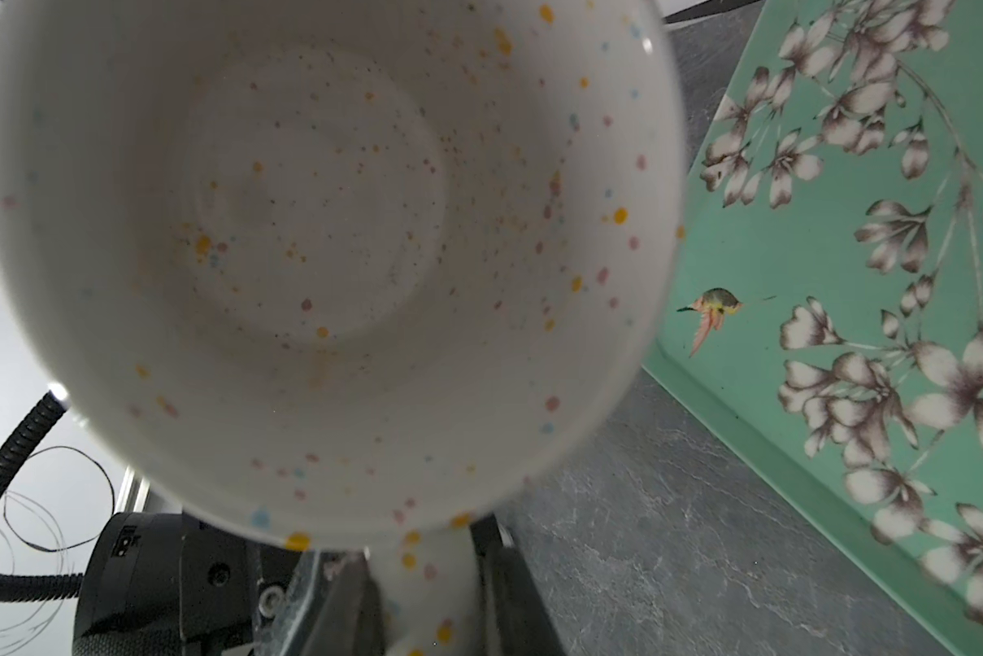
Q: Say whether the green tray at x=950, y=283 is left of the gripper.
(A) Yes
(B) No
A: (B) No
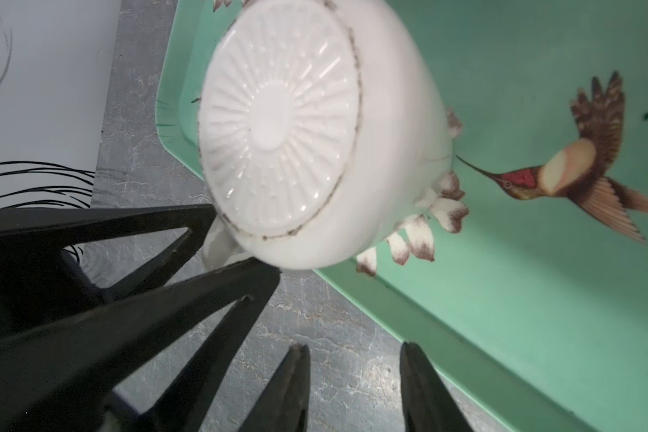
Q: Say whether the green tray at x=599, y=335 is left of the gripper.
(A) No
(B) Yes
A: (A) No
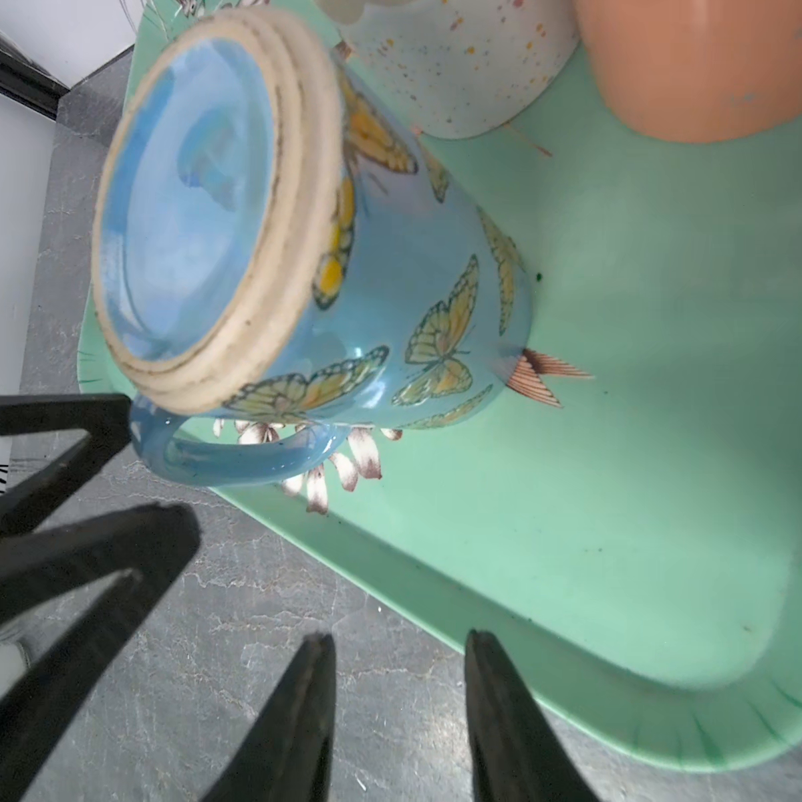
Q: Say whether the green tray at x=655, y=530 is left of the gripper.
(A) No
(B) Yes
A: (A) No
